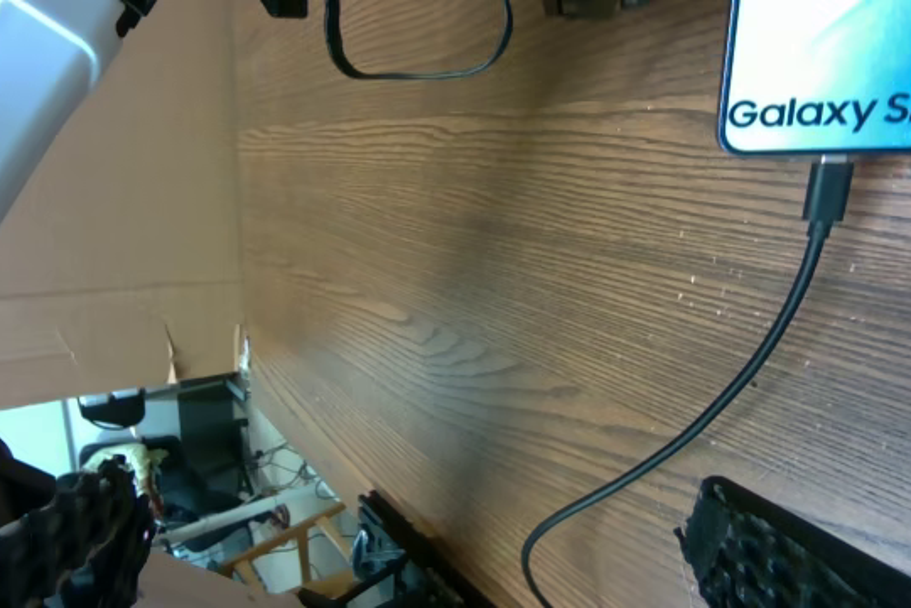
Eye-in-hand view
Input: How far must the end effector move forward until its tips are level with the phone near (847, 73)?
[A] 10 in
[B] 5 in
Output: B
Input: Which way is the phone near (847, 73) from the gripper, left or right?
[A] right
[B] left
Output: A
